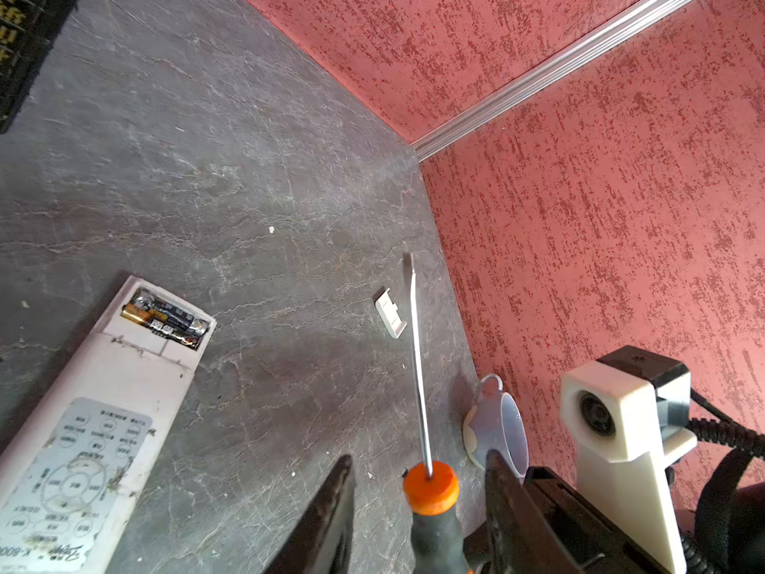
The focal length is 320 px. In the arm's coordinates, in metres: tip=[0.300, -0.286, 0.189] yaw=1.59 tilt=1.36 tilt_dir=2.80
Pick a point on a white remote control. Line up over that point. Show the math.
White remote control: pixel (49, 509)
Going straight down, the gripper lands at: (135, 516)
Gap right in the image: about -0.033 m
Gap up in the image: about 0.000 m
Image right, in the arm's axes = (cos(yaw), sin(yaw)) = (cos(1.59), sin(1.59)) = (-0.019, 1.000)
Image up, in the arm's axes = (-sin(yaw), cos(yaw)) = (-1.000, -0.019)
Move = gap right * image right + gap up * image up = -0.033 * (-0.019, 1.000) + 0.000 * (-1.000, -0.019) = (0.001, -0.033) m
Target = tip + move = (0.300, -0.286) + (0.001, -0.033) = (0.301, -0.319) m
Distance to move = sqrt(0.001^2 + (-0.033)^2) = 0.033 m
Already lined up (within 0.02 m)? 0.033 >= 0.02, so no
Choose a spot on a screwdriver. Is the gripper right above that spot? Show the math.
Screwdriver: pixel (431, 481)
Going straight down, the gripper lands at: (135, 516)
Gap right in the image: about 0.023 m
Gap up in the image: about 0.002 m
Image right, in the arm's axes = (cos(yaw), sin(yaw)) = (cos(1.59), sin(1.59)) = (-0.019, 1.000)
Image up, in the arm's axes = (-sin(yaw), cos(yaw)) = (-1.000, -0.019)
Move = gap right * image right + gap up * image up = 0.023 * (-0.019, 1.000) + 0.002 * (-1.000, -0.019) = (-0.002, 0.023) m
Target = tip + move = (0.300, -0.286) + (-0.002, 0.023) = (0.298, -0.263) m
Distance to move = sqrt((-0.002)^2 + 0.023^2) = 0.023 m
Lined up (within 0.02 m)? 0.023 >= 0.02, so no
